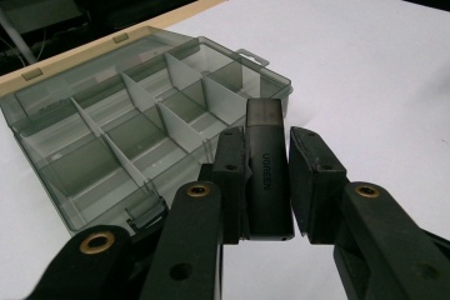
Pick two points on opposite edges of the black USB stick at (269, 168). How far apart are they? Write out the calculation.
Real size ≈ 1.2 cm
Edges: (251, 170), (286, 167)
Apparent size = √((286 - 251)² + (170 - 167)²) = 35 px
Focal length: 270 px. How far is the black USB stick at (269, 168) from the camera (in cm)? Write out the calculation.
Depth = focal length · real size / apparent size = 270 · 1.2 / 35 = 9.3 cm
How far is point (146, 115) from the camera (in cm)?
22.1
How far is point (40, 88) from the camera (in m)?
0.305
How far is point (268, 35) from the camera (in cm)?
37.6
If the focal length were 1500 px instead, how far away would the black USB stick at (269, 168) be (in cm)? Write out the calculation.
Depth = focal length · real size / apparent size = 1500 · 1.2 / 35 = 51.4 cm
